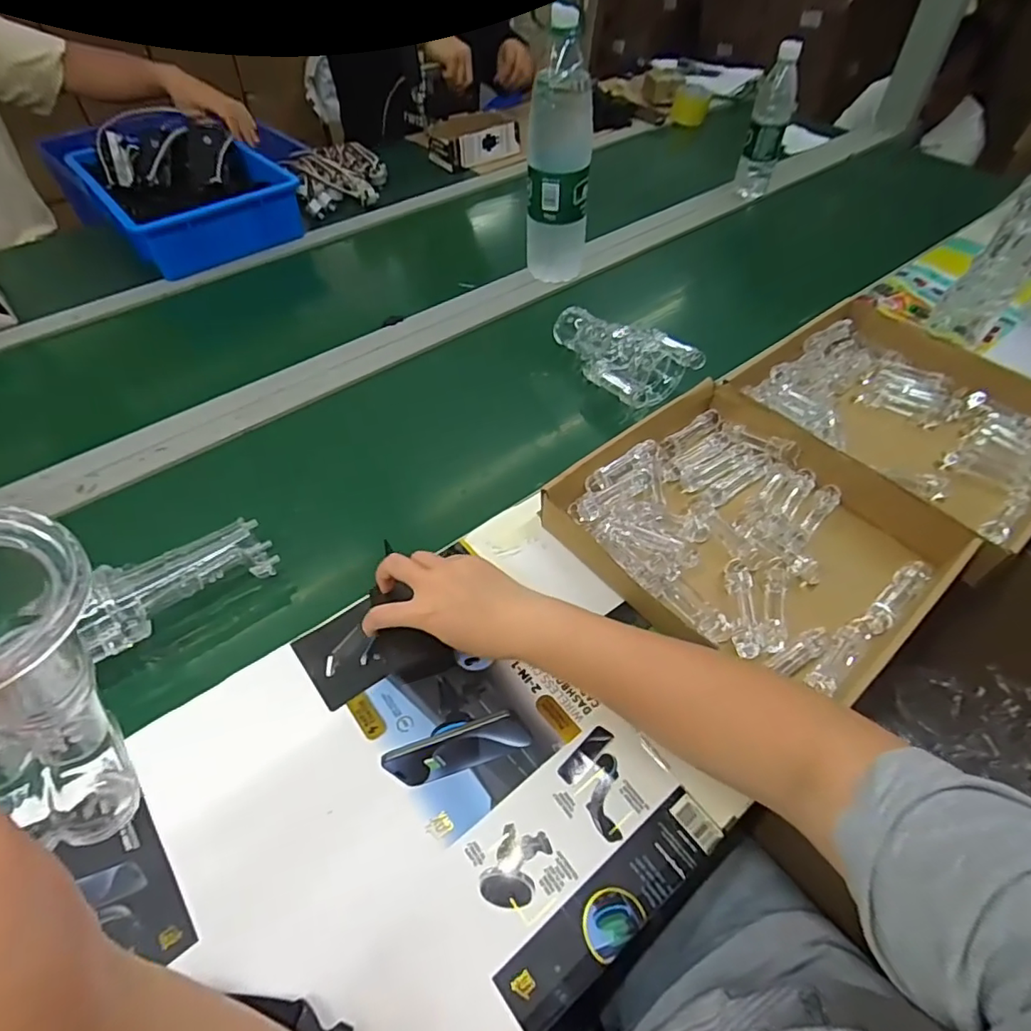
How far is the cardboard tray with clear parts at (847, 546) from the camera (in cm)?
55.0
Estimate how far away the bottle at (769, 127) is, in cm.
103.3
